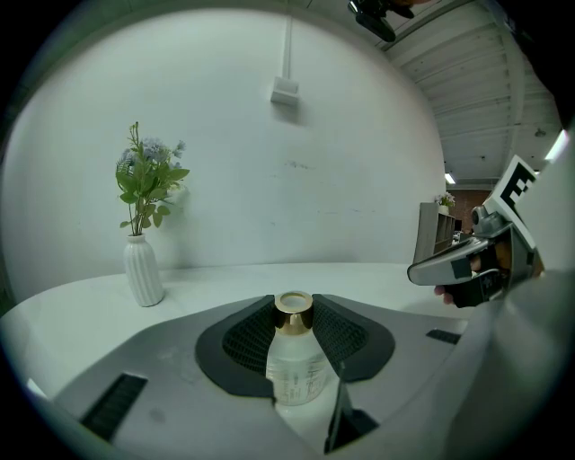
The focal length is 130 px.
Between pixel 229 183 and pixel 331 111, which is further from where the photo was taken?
pixel 331 111

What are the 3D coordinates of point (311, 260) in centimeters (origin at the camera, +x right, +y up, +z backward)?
(7.3, -10.4, -45.6)

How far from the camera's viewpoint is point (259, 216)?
1.254 feet

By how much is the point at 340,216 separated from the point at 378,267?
220 millimetres

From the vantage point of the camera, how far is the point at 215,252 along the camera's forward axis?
352 mm

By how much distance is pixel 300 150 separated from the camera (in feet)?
1.302

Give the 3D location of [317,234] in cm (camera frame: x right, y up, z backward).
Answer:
(9.3, -1.4, -45.4)

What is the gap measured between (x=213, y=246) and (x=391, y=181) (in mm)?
805

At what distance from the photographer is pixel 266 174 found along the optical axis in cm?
37.3

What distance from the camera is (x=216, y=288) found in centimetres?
24.9

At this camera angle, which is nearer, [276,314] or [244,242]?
[276,314]

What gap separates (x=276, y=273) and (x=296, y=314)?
263 mm

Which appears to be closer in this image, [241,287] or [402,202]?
[241,287]

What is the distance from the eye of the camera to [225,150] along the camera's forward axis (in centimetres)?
32.5

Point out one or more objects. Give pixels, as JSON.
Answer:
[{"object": "small clear bottle", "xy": [293, 358]}, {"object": "vase", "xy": [143, 269]}]

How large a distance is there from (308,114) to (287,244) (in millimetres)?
457

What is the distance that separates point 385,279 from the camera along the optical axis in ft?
0.982

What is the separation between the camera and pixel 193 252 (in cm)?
33.0
